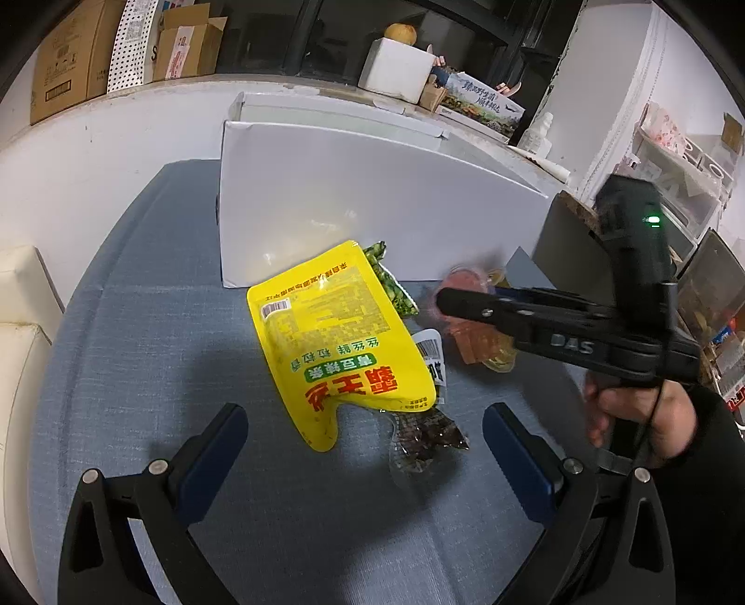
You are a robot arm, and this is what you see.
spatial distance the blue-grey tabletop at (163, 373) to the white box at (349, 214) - 155 mm
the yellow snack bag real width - 84 mm
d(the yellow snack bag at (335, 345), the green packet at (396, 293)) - 68 mm
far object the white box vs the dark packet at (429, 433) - the white box
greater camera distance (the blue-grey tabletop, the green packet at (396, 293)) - the green packet
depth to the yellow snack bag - 158 mm
